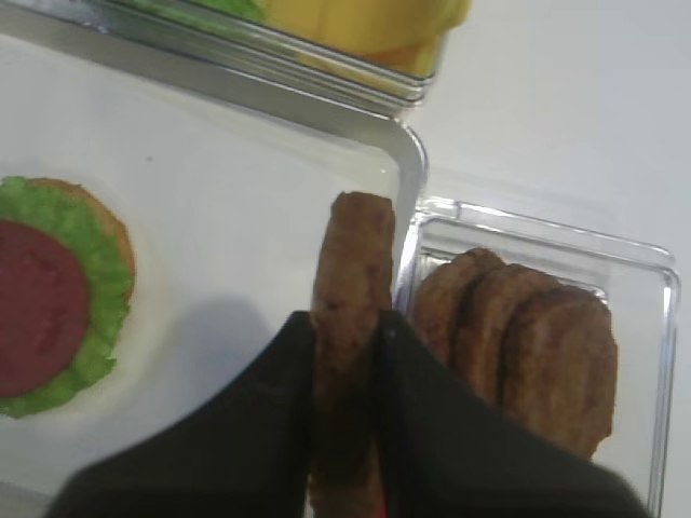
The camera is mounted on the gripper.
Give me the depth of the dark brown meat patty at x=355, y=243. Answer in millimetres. 115 mm.
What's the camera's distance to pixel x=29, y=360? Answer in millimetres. 246 mm.
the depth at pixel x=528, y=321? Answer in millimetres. 239 mm.
